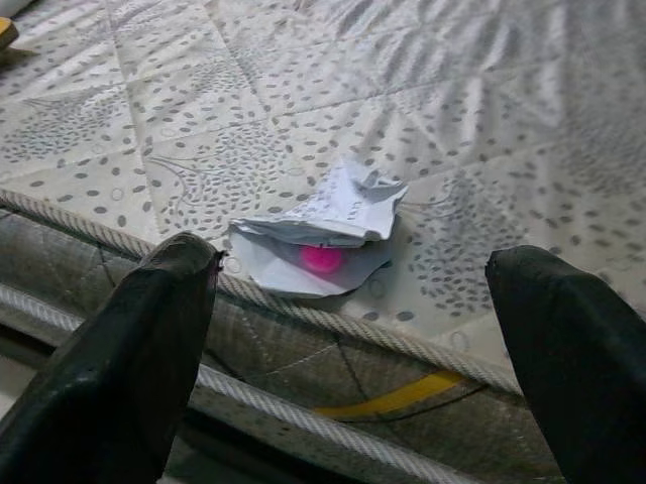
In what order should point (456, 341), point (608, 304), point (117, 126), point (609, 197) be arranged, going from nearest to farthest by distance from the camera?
point (608, 304) → point (456, 341) → point (609, 197) → point (117, 126)

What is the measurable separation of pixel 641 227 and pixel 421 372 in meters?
0.175

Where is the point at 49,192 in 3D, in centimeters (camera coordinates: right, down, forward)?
(-18.1, -3.1, 27.1)

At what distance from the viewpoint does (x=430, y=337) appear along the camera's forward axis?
0.668ft

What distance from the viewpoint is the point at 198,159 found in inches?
11.39

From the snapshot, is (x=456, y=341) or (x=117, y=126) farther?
(x=117, y=126)

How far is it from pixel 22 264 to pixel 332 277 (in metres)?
0.208

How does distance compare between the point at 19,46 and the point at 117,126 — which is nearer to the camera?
the point at 117,126

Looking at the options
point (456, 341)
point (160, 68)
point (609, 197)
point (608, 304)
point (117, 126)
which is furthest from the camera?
point (160, 68)

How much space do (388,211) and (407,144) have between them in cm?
10.4

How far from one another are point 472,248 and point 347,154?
11.0 centimetres

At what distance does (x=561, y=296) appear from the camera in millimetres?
72

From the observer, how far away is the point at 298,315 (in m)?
0.212

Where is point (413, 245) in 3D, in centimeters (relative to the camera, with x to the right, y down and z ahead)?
(5.4, 0.4, 24.0)

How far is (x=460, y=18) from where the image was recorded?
0.444 meters

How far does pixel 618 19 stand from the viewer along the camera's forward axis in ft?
1.485

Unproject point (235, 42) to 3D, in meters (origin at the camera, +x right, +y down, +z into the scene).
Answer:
(-0.085, -0.195, 0.404)

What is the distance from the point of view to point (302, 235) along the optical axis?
209 millimetres

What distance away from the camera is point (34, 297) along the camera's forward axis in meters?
0.284

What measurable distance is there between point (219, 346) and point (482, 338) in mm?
142

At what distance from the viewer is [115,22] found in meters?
0.435

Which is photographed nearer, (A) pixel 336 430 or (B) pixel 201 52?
(A) pixel 336 430

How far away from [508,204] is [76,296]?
28.4 centimetres
